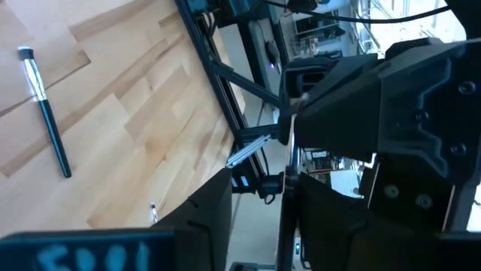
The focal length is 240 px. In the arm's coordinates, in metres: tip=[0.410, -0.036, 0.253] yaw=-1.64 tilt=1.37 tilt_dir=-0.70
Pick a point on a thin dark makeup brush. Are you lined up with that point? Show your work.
Thin dark makeup brush: pixel (294, 155)
Spot straight below the gripper: left of the image
Error right in the image ≈ -0.013 m (measured in the arm's xy plane; from this camera angle, the point appears right of the landing spot)
Error up in the image ≈ 0.003 m
Image right, in the arm's axes = (cos(yaw), sin(yaw)) = (cos(-1.64), sin(-1.64)) = (-0.069, -0.998)
Image up, in the arm's axes = (-sin(yaw), cos(yaw)) = (0.998, -0.069)
Move = error right · image right + error up · image up = -0.013 · (-0.069, -0.998) + 0.003 · (0.998, -0.069) = (0.004, 0.013) m
Target = tip + move = (0.410, -0.036) + (0.004, 0.013) = (0.414, -0.023) m
Distance to move = √(0.004² + 0.013²) = 0.014 m
Lined up (within 0.02 m)? 0.014 < 0.02, so yes
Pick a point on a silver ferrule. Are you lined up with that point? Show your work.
Silver ferrule: pixel (34, 80)
Spot straight below the gripper: left of the image
Error right in the image ≈ -0.008 m (measured in the arm's xy plane; from this camera angle, the point appears right of the landing spot)
Error up in the image ≈ 0.134 m
Image right, in the arm's axes = (cos(yaw), sin(yaw)) = (cos(-1.64), sin(-1.64)) = (-0.069, -0.998)
Image up, in the arm's axes = (-sin(yaw), cos(yaw)) = (0.998, -0.069)
Move = error right · image right + error up · image up = -0.008 · (-0.069, -0.998) + 0.134 · (0.998, -0.069) = (0.134, -0.001) m
Target = tip + move = (0.410, -0.036) + (0.134, -0.001) = (0.544, -0.037) m
Distance to move = √(0.134² + (-0.001)²) = 0.134 m
Lined up (within 0.02 m)? 0.134 ≥ 0.02, so no
